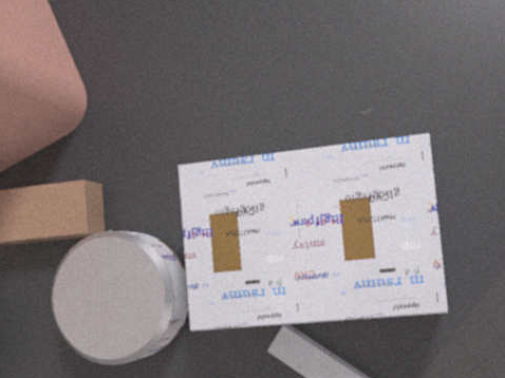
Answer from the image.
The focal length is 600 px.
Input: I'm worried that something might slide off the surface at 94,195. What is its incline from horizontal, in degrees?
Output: 90°.
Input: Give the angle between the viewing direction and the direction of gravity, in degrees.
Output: 18°.
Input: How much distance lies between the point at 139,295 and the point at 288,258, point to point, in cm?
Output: 10.5 centimeters.
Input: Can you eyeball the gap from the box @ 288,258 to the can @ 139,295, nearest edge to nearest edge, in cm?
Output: 2.0 centimeters.
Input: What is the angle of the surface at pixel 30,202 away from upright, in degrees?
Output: 90°.
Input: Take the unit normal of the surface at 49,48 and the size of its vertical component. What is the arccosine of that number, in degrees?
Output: 90°.
